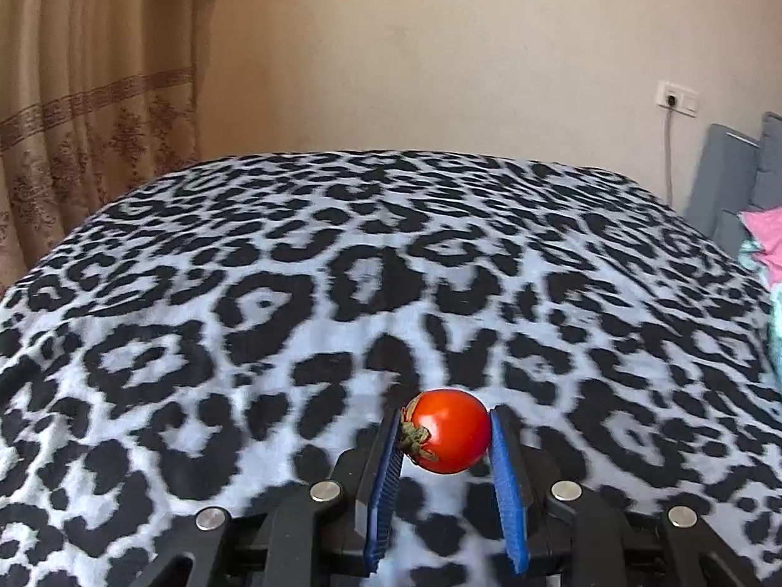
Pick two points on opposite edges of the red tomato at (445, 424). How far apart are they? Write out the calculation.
Real span ≈ 2.7 cm
Endpoints: (445, 388), (445, 473)
Apparent span = 473 - 388 = 85 px
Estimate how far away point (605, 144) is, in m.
1.08
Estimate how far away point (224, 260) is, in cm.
25.1
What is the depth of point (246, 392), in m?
0.18
